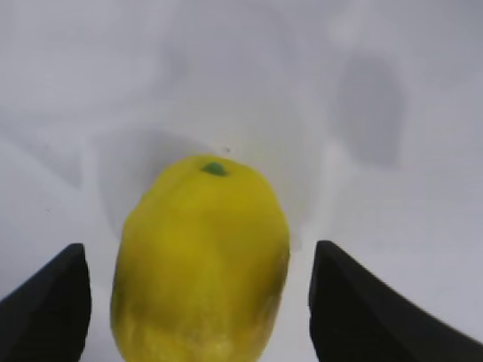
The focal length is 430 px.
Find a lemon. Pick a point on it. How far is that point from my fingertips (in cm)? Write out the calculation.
Where the fingertips would meet: pixel (196, 272), depth ~ 12.1 cm
Lemon: pixel (199, 287), depth ~ 10.4 cm
Forward = object depth - fingertip depth = 10.4 - 12.1 = -1.7 cm
Right of the fingertips ~ 0.1 cm
Down from the fingertips ~ 0.0 cm
Total distance = sqrt(forward**2 + right**2 + down**2) = sqrt((-1.7)**2 + 0.1**2 + 0.0**2) = 1.7 cm
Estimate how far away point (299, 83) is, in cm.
12.6
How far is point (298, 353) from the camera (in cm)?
15.7
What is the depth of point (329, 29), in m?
0.12
